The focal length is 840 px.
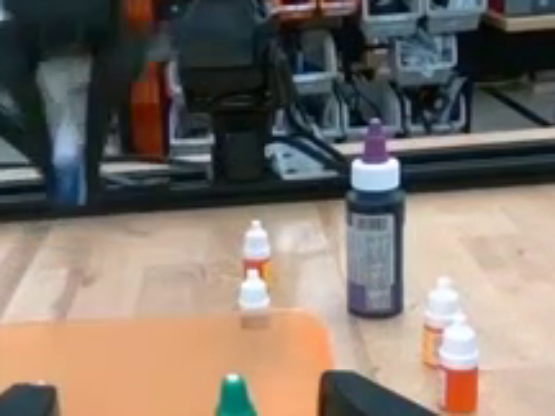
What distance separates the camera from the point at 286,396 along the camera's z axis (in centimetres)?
41.1

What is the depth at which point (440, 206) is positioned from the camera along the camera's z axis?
0.738m

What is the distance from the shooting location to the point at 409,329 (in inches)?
20.47

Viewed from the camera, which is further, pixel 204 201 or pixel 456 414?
pixel 204 201

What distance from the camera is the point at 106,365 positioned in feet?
1.335

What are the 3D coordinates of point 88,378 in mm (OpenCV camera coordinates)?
(-95, 86, 407)

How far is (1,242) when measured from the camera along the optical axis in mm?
690

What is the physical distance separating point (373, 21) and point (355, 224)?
1.649m

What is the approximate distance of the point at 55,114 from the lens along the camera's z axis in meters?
0.435

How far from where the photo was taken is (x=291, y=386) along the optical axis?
409 mm

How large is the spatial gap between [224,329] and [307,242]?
258 mm

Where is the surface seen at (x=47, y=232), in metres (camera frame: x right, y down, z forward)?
(-0.202, 0.021, 0.713)

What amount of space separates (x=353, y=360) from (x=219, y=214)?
278 mm

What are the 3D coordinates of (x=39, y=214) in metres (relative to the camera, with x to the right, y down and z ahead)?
(-0.219, 0.005, 0.747)

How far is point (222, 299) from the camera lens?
0.565 metres

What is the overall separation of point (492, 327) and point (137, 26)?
0.272m

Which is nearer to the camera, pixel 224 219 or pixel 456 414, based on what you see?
pixel 456 414

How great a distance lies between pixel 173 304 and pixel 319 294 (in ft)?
0.321

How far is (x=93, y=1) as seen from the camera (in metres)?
0.387

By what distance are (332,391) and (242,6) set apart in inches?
24.53
